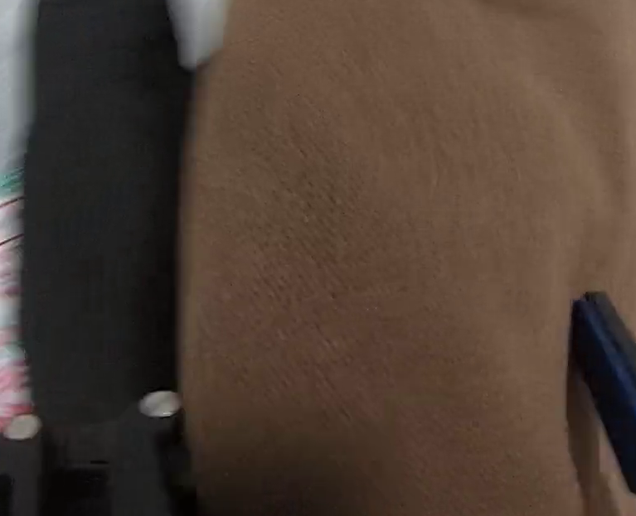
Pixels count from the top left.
Between pixel [158, 293] and the folded black garment seen at [99, 180], the distance is 5 centimetres.
In the depth comparison of the folded black garment seen at [99, 180] and pixel [13, 76], the closer one is the folded black garment seen at [99, 180].
Along the camera's viewing axis, pixel [85, 171] is 20 centimetres out.
The camera depth at pixel [162, 346] is 18 centimetres.
Measured from the camera, pixel [87, 308] is 19 centimetres away.
From the lens, pixel [103, 239] is about 19 centimetres away.
